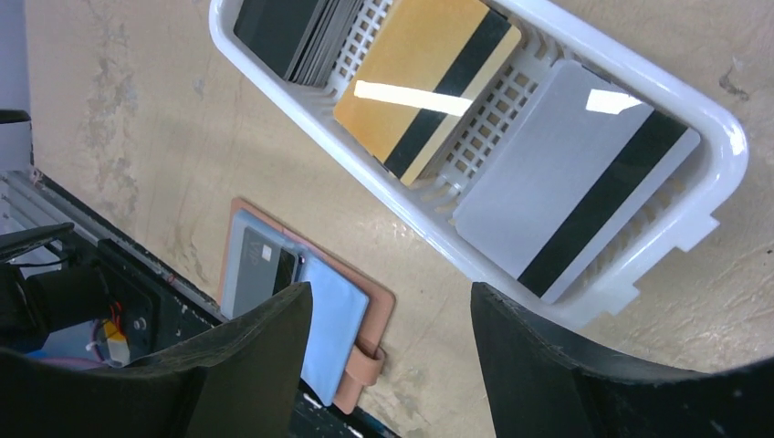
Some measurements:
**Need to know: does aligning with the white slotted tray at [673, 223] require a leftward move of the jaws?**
Nope.

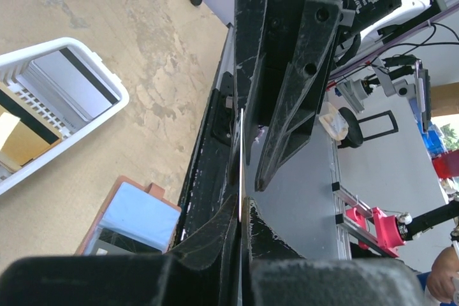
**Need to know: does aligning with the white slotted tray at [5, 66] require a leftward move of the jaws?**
Yep.

